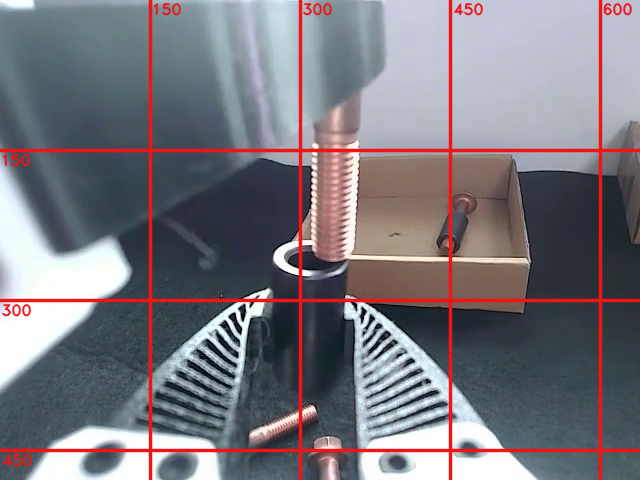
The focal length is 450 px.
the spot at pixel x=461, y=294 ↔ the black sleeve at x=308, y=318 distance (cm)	20.9
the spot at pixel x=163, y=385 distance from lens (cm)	9.1
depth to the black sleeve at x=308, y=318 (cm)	11.3
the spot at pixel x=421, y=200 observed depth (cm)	43.4
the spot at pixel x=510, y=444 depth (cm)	23.1
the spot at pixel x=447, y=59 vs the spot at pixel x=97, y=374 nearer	spot at pixel x=97, y=374
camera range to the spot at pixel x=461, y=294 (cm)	29.7
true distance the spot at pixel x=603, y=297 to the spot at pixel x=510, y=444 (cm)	13.4
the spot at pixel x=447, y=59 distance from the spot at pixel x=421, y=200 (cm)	13.0
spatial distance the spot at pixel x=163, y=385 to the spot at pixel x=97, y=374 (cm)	25.4
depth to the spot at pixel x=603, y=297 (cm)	30.3
